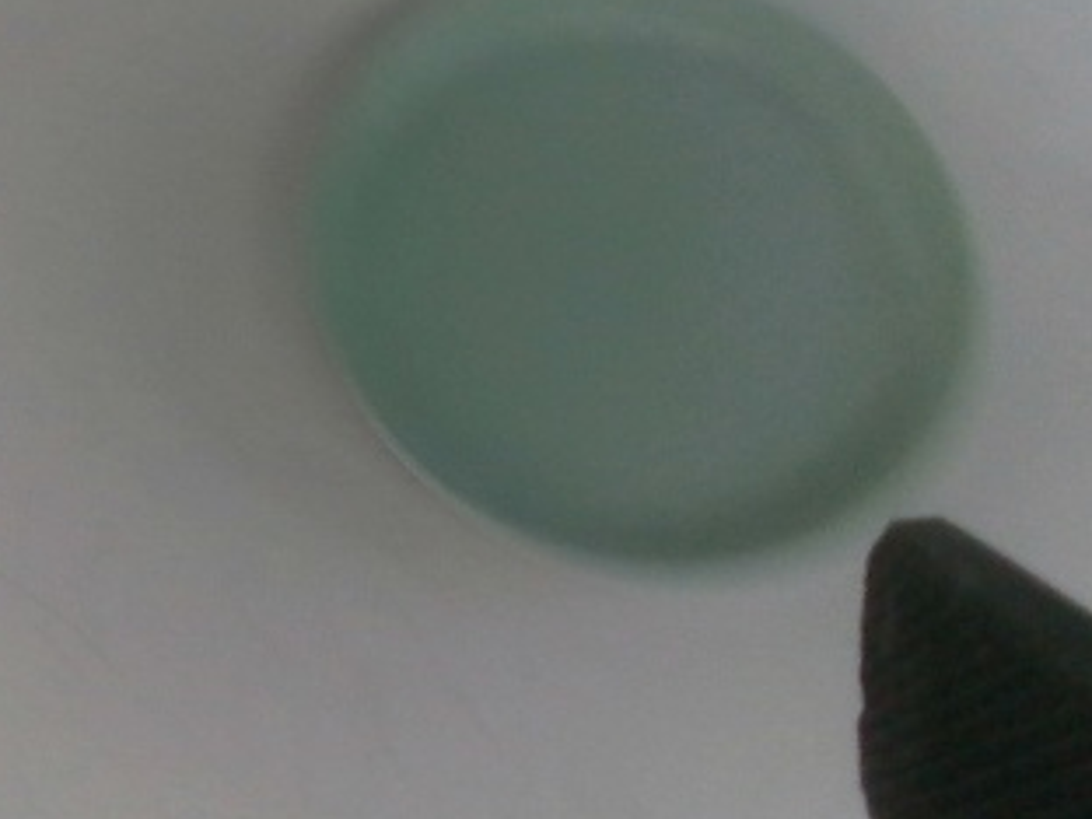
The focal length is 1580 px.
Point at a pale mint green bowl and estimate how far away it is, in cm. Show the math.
Position in the image: (642, 264)
Edges: (316, 266), (967, 266)
Size in the image = 967 - 316 = 651 px
Actual size ≈ 18.9 cm
Distance from the camera = focal length * actual size / size in the image = 1580 * 18.9 / 651 = 45.9 cm
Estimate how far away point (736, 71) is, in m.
0.506
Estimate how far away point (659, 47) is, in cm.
51.0
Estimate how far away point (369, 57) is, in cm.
51.0
